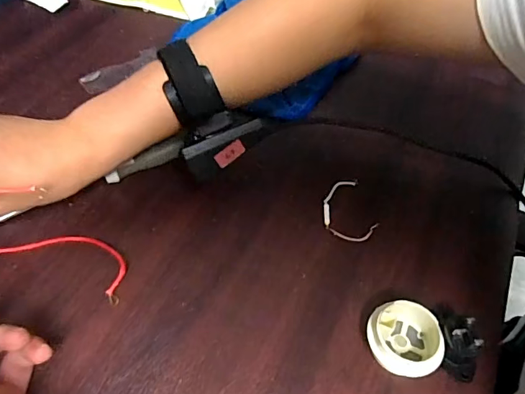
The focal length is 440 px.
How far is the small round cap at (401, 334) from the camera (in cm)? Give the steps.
Edge pixels: (367, 338), (444, 338)
Physical size ≈ 5.0 cm
Size in pixels = 444 − 367 = 77 px
Depth = focal length × physical size / size in pixels = 440 × 5.0 / 77 = 28.6 cm
